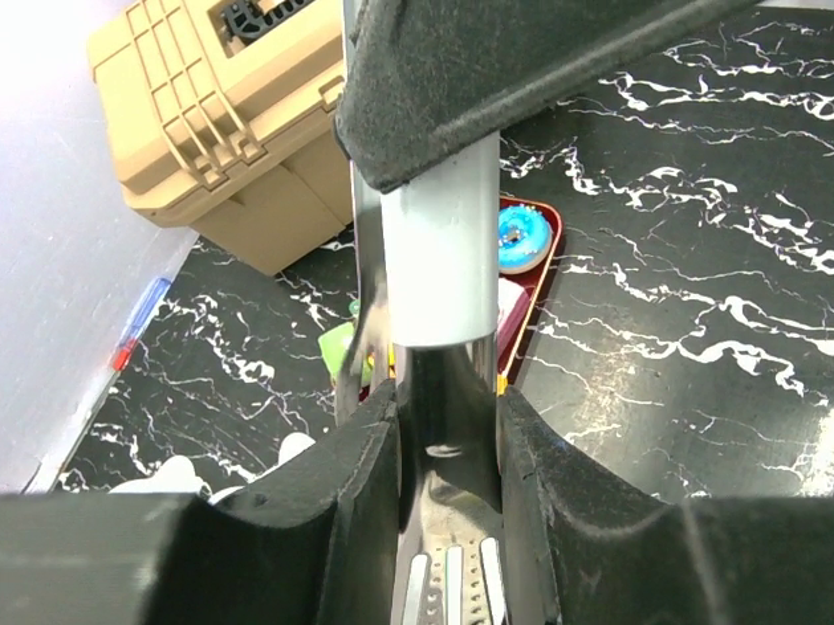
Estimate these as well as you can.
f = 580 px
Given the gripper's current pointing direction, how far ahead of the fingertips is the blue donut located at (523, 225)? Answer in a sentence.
Along the tool axis, the blue donut located at (523, 225) sits beyond the tool tip by 13.0 inches.
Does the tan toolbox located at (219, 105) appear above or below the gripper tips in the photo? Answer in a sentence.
The tan toolbox located at (219, 105) appears above the gripper tips in the photo.
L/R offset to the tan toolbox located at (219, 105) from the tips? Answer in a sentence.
To line the gripper up with the tan toolbox located at (219, 105), it needs to move 7.4 inches left.
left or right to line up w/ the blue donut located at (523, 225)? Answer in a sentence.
Relative to the gripper, the blue donut located at (523, 225) is on the right.
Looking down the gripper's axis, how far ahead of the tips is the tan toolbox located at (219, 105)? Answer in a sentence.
The fingertips would draw even with the tan toolbox located at (219, 105) after a forward move of 13.2 inches.
